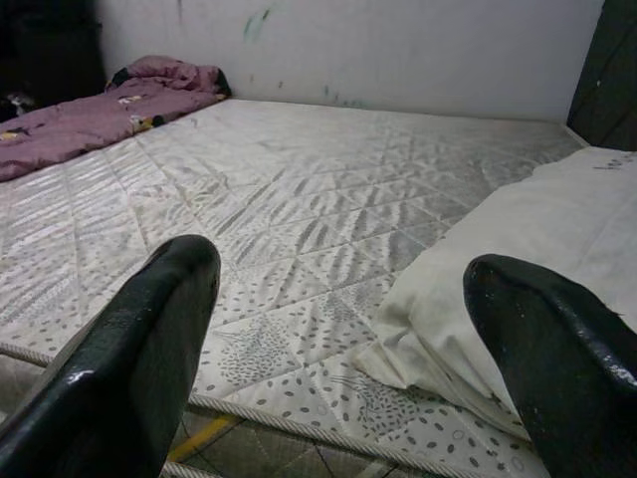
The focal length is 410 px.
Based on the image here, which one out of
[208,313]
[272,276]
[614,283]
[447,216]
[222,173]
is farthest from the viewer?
[222,173]

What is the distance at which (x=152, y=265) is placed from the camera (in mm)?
81

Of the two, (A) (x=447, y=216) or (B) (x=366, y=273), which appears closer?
(B) (x=366, y=273)

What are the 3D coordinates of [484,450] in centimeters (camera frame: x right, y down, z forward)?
(14.1, 18.2, 34.6)

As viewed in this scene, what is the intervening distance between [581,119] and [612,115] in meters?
0.191

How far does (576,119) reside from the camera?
4.040 feet

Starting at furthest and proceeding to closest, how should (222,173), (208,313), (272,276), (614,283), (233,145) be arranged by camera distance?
(233,145) > (222,173) > (272,276) > (614,283) > (208,313)

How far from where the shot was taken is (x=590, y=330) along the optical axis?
64 mm

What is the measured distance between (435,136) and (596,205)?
32.57 inches

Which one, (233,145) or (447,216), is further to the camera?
(233,145)

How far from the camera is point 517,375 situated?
82mm

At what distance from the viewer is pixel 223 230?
66.5 centimetres

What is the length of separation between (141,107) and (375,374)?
4.118 ft

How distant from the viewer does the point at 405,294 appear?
1.335ft

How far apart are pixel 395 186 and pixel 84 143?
78.0 centimetres

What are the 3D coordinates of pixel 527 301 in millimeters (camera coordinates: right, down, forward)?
(39, 12, 77)

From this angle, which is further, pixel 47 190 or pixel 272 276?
pixel 47 190

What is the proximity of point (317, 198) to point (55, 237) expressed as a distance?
17.56 inches

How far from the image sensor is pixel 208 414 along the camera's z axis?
0.378 meters

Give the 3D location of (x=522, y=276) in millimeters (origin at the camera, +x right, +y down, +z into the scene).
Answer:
(41, 8, 82)

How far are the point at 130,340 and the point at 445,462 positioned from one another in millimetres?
350

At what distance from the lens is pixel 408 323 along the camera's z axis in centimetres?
40.2

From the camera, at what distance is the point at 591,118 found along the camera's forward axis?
3.721 feet
